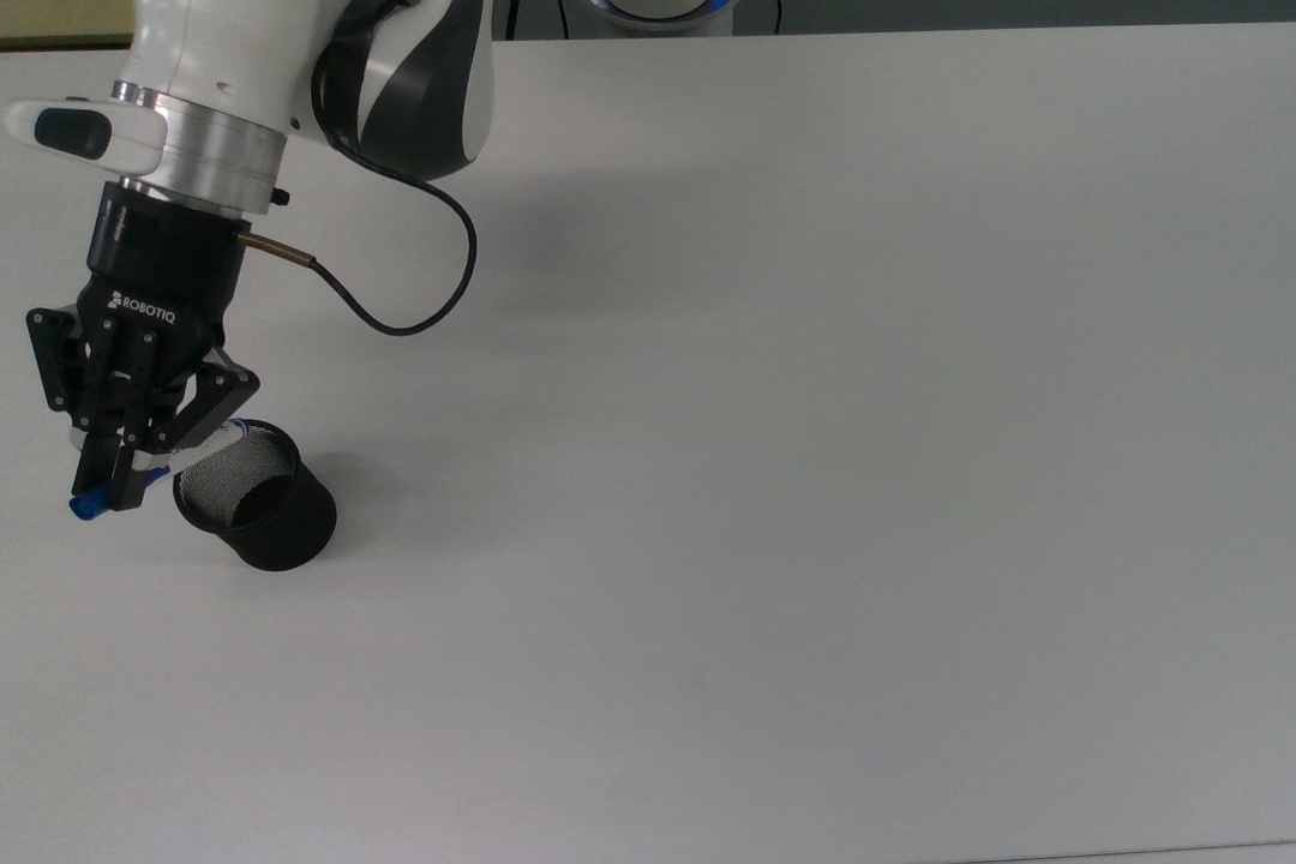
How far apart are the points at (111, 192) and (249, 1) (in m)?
0.12
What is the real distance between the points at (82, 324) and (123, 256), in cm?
6.4
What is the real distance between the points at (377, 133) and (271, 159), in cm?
7.6
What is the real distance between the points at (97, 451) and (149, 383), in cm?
5.8
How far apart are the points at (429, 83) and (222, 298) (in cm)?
17.2
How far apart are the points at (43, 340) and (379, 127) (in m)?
0.22
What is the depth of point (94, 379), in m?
0.59
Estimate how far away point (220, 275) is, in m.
0.59
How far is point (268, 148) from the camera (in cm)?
58.4
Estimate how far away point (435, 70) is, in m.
0.63
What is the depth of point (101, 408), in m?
0.60
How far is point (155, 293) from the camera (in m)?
0.57
